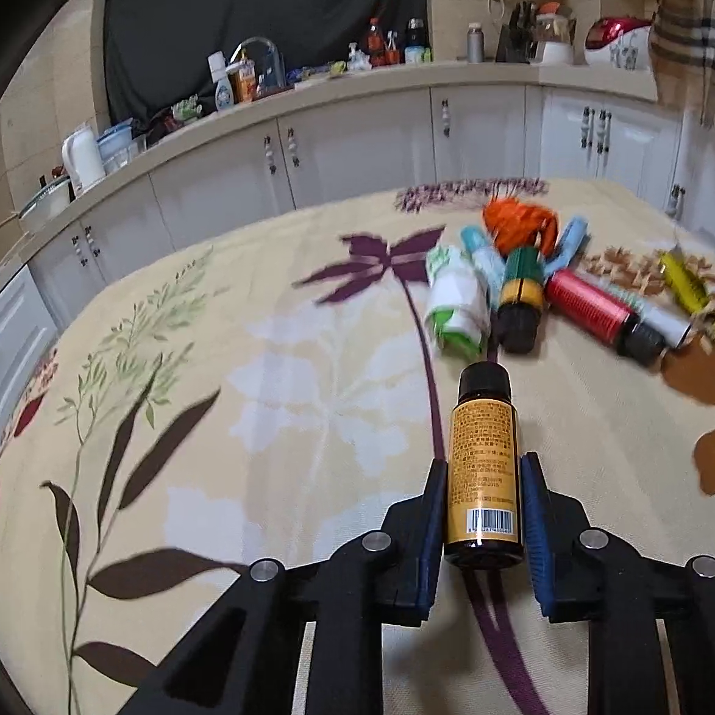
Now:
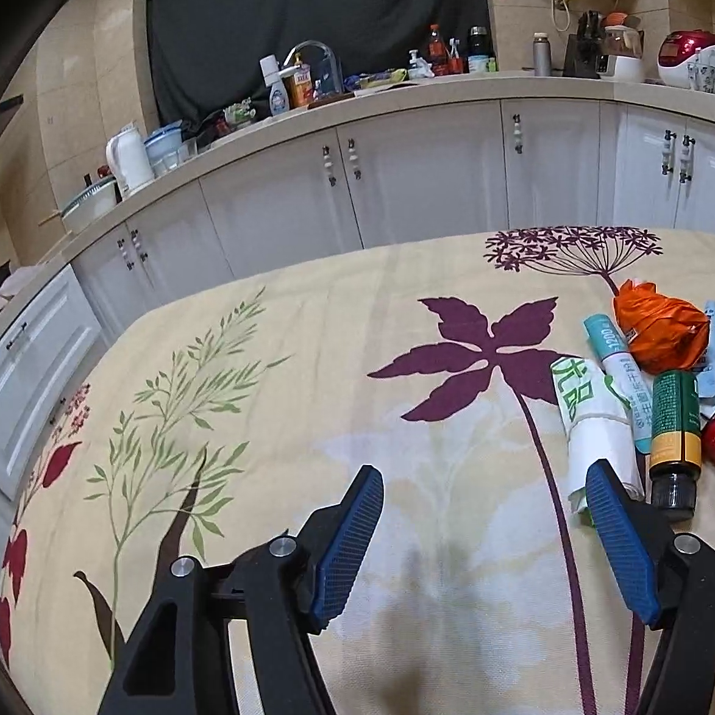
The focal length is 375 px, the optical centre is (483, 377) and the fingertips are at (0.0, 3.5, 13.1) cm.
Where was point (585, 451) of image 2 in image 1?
[437, 297]
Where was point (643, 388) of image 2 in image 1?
[502, 269]
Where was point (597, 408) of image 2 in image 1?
[449, 269]
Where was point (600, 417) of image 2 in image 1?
[451, 274]
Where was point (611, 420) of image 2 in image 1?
[458, 275]
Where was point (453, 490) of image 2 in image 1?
[345, 342]
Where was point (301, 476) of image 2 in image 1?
[233, 352]
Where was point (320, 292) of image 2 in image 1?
[257, 242]
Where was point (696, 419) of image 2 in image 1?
[536, 274]
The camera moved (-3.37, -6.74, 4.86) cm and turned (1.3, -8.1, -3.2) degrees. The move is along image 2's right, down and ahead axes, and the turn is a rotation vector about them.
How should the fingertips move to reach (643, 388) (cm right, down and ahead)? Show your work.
Match in image 1: (502, 269)
Lens distortion: small
With the camera's turn undone = (502, 269) rotated by (-1.3, 8.1, 3.2) degrees = (561, 279)
Shift in y = 279 - 388 = -109 px
Pixels from centre = 279 - 377 = -98 px
Depth = (focal length * move down - pixels from centre * move ahead) / shift = (375 * (-6.74) - (-98) * 4.86) / (-109) = (-2527.5 - (-476.28)) / (-109) = -2051.22 / (-109) = 18.8 cm
Right of the camera ≈ 8.6 cm
Down from the camera ≈ 0.6 cm
From the fingertips = (right, down, depth) - fingertips = (8.6, 0.6, 18.8) - (0.0, 3.5, 13.1) = (8.6, -2.9, 5.7) cm
Would the fingertips close on that exact spot? no
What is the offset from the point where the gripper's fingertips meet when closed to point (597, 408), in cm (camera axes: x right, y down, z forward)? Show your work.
Match in image 1: (449, 269)
Lens distortion: small
With the camera's turn undone = (449, 269) rotated by (-1.3, 8.1, 3.2) degrees = (508, 278)
Shift in y = 278 - 408 = -130 px
Pixels from centre = 278 - 377 = -99 px
Depth = (focal length * move down - pixels from centre * move ahead) / shift = (375 * (-6.74) - (-99) * 4.86) / (-130) = (-2527.5 - (-481.14)) / (-130) = -2046.36 / (-130) = 15.7 cm
Right of the camera ≈ 5.0 cm
Down from the camera ≈ 1.4 cm
From the fingertips = (right, down, depth) - fingertips = (5.0, 1.4, 15.7) - (0.0, 3.5, 13.1) = (5.0, -2.1, 2.6) cm
Would the fingertips close on that exact spot? no
